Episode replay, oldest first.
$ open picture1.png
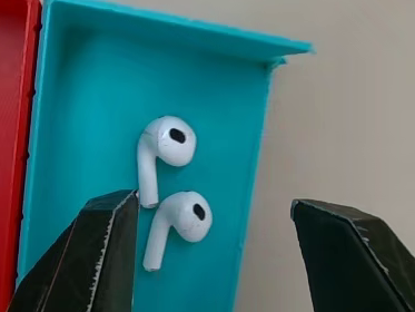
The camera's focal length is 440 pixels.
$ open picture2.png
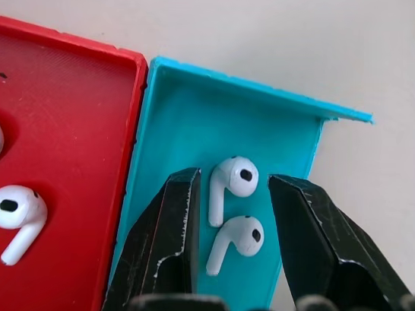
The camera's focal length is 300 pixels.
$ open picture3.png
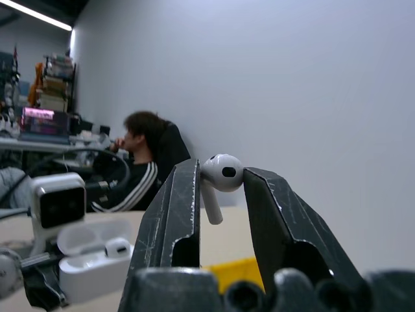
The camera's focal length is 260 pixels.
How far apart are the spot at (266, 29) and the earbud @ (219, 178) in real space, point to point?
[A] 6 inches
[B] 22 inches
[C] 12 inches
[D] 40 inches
D
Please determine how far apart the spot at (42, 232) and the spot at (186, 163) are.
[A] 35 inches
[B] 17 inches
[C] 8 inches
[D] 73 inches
C
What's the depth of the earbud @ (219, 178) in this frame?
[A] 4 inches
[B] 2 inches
A
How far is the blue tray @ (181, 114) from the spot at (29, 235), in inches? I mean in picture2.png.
3 inches
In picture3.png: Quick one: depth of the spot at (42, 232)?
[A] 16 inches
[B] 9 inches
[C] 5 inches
B
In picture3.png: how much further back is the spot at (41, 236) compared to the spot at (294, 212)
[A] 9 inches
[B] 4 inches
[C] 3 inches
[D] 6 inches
D
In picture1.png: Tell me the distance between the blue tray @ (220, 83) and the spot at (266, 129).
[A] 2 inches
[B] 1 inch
B
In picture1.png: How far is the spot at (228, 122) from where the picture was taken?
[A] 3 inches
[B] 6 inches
B
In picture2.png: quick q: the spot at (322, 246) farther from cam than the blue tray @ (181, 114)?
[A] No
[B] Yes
A
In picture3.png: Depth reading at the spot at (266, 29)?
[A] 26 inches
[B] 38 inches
B
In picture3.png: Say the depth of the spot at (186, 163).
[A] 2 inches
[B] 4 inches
B
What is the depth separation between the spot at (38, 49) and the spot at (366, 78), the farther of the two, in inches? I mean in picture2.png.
1 inch
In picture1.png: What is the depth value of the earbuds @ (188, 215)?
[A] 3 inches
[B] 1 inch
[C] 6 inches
C
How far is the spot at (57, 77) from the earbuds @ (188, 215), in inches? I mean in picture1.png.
2 inches
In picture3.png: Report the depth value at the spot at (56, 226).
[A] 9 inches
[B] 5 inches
A
